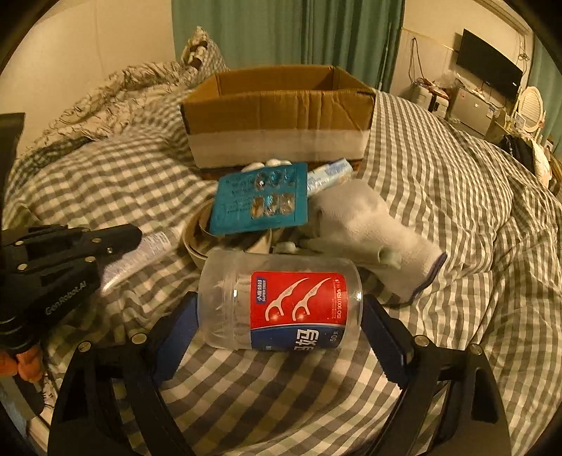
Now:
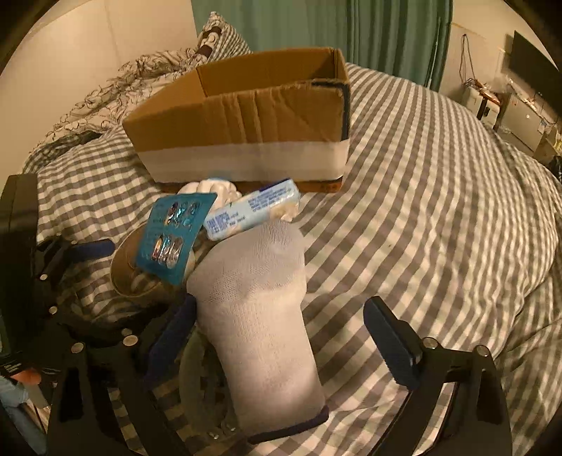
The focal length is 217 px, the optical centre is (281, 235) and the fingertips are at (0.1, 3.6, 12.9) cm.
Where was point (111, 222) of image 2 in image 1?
[156, 208]
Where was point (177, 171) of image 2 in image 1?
[233, 154]
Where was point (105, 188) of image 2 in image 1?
[145, 174]
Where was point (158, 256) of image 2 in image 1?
[263, 211]
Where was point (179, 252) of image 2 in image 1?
[294, 201]
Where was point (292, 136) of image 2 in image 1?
[339, 126]
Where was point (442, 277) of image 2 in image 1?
[439, 217]
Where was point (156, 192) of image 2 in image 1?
[197, 180]
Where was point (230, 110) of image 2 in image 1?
[302, 103]
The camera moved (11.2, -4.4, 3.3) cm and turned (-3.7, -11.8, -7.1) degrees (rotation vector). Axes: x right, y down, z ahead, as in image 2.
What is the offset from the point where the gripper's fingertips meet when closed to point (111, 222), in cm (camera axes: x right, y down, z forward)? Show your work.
Match in image 1: (156, 208)
Lens distortion: too large to triangulate
Depth by eye ~ 19.6 cm
Right of the camera ~ -19.8 cm
Down from the camera ~ -1.5 cm
Offset = (right, down, depth) - fingertips = (-19.8, -1.5, 19.6) - (0.1, 3.6, 12.9) = (-19.9, -5.1, 6.7) cm
Between the fingers? no
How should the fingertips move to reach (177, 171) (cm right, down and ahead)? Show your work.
Match in image 1: (233, 154)
Lens distortion: too large to triangulate
Depth by eye ~ 19.9 cm
Right of the camera ~ -10.7 cm
Down from the camera ~ -6.7 cm
Offset = (right, down, depth) - fingertips = (-10.7, -6.7, 19.9) - (0.1, 3.6, 12.9) = (-10.8, -10.3, 7.0) cm
Between the fingers? no
